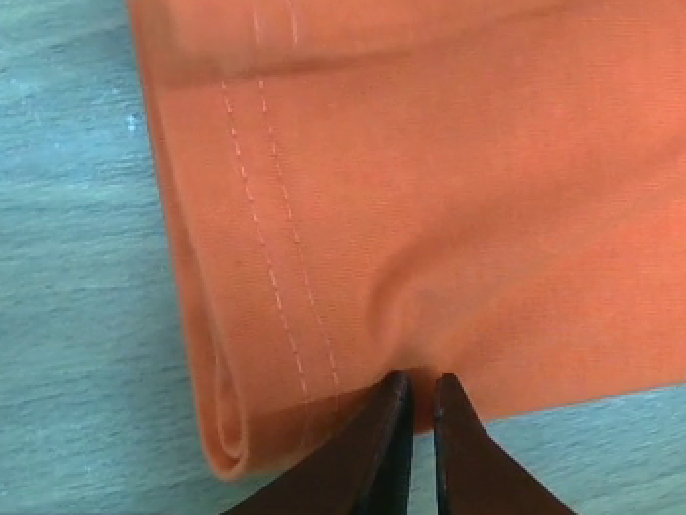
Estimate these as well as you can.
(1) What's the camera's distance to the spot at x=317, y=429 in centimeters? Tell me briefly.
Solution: The spot at x=317, y=429 sits about 14.1 centimeters away.
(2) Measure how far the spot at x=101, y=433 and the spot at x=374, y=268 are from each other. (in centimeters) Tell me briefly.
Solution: ~6.0 centimeters
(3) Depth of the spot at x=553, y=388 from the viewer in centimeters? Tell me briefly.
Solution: Estimated at 15.0 centimeters.
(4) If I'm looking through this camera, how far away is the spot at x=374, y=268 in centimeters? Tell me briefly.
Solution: Roughly 13.8 centimeters.
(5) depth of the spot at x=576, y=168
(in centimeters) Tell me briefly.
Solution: Its depth is about 14.1 centimeters.
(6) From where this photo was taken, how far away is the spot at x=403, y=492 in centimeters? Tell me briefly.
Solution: It's roughly 9.9 centimeters from the lens.
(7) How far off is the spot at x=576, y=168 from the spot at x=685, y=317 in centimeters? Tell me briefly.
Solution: I get 4.0 centimeters.
